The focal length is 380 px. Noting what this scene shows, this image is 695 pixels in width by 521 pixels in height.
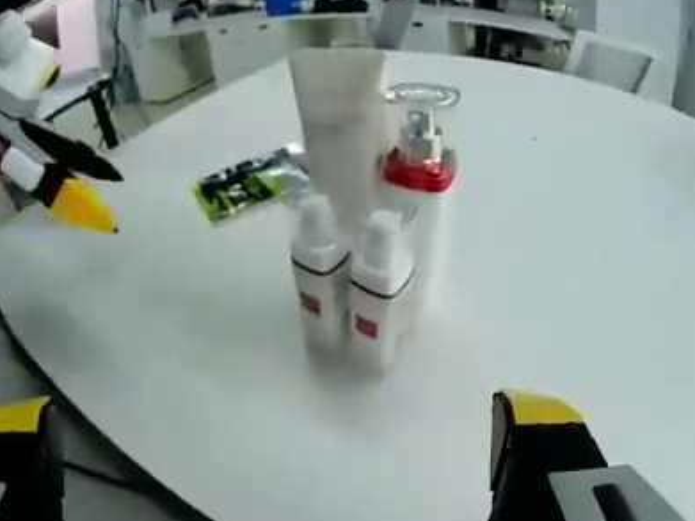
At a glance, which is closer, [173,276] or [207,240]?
[173,276]

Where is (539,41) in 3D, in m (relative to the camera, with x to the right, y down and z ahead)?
(1.782, -1.816, 2.583)

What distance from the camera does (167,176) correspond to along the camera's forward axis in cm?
48.5

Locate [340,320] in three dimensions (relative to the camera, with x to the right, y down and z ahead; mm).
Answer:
(-4, 38, 236)

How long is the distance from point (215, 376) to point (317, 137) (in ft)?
0.577

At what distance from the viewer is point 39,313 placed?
0.942ft

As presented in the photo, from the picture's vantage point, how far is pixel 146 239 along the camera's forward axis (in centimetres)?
37.5

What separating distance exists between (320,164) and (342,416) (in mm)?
157

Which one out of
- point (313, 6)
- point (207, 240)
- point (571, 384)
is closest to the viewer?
point (571, 384)

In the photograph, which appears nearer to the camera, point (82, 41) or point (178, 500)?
point (178, 500)

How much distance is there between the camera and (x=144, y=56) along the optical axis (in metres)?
2.966

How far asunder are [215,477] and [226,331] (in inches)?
4.67

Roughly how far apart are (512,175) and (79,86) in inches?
30.90

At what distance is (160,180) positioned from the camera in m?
0.480

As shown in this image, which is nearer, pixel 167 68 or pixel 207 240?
pixel 207 240

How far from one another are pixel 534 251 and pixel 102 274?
1.425 feet

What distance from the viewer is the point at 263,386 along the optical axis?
0.243 metres

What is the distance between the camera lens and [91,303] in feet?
0.988

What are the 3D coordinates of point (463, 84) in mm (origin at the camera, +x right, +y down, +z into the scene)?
(270, -376, 742)

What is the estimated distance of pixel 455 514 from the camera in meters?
0.173

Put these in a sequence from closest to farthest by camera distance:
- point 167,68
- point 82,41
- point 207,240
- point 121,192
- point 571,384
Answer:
1. point 571,384
2. point 207,240
3. point 121,192
4. point 82,41
5. point 167,68

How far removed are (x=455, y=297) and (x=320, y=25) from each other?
9.424 feet

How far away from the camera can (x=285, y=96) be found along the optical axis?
2.364 feet
